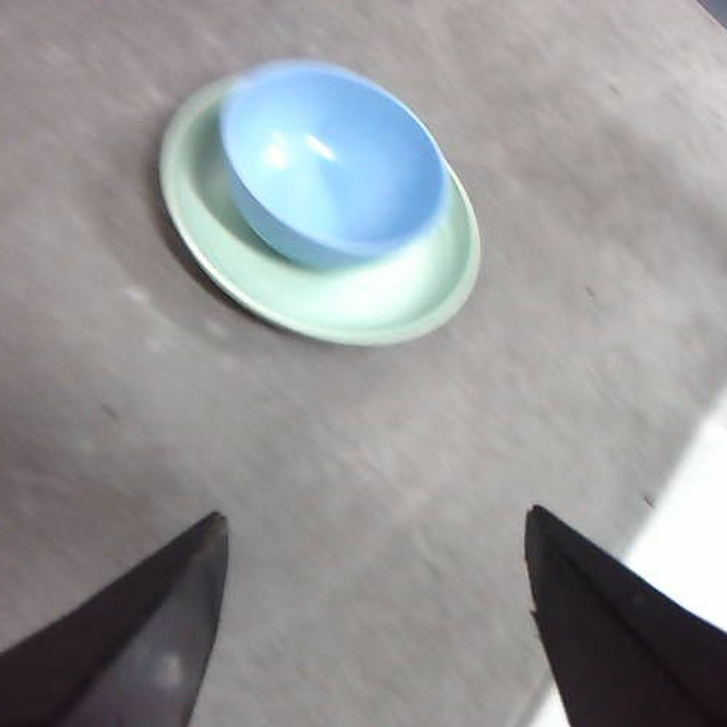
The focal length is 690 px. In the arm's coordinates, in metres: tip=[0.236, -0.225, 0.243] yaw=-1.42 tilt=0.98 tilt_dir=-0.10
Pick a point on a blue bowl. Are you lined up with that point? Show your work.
Blue bowl: at (340, 180)
Where the gripper would land if lowered straight down: (212, 697)
Error right in the picture ≈ 0.040 m
Error up in the picture ≈ 0.304 m
Picture right, in the arm's axes = (cos(yaw), sin(yaw)) = (cos(-1.42), sin(-1.42)) = (0.150, -0.989)
Picture up, in the arm's axes = (-sin(yaw), cos(yaw)) = (0.989, 0.150)
Move = error right · picture right + error up · picture up = 0.040 · (0.150, -0.989) + 0.304 · (0.989, 0.150) = (0.307, 0.006) m
Goal = tip + move = (0.236, -0.225) + (0.307, 0.006) = (0.543, -0.219) m
Distance to move = √(0.307² + 0.006²) = 0.307 m
Lined up (within 0.02 m)? 0.307 ≥ 0.02, so no
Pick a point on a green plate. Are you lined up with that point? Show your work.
Green plate: at (393, 299)
Where the gripper would land if lowered straight down: (212, 697)
Error right in the picture ≈ 0.081 m
Error up in the picture ≈ 0.226 m
Picture right, in the arm's axes = (cos(yaw), sin(yaw)) = (cos(-1.42), sin(-1.42)) = (0.150, -0.989)
Picture up, in the arm's axes = (-sin(yaw), cos(yaw)) = (0.989, 0.150)
Move = error right · picture right + error up · picture up = 0.081 · (0.150, -0.989) + 0.226 · (0.989, 0.150) = (0.236, -0.046) m
Goal = tip + move = (0.236, -0.225) + (0.236, -0.046) = (0.472, -0.271) m
Distance to move = √(0.236² + (-0.046)²) = 0.240 m
Lined up (within 0.02 m)? 0.240 ≥ 0.02, so no
